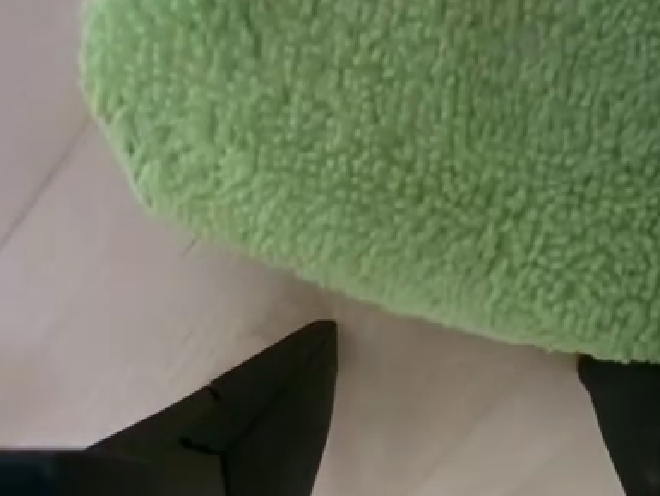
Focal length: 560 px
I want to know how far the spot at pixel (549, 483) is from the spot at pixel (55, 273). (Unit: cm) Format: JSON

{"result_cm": 10.3}

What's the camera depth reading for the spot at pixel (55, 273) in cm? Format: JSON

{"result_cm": 11.5}

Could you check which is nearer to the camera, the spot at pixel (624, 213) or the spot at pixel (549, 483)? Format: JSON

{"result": "spot at pixel (624, 213)"}

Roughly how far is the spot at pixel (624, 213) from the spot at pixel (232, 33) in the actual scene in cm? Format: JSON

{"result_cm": 6.6}

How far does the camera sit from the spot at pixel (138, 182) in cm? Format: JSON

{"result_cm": 9.3}

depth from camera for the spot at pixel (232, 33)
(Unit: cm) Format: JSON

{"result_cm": 8.6}

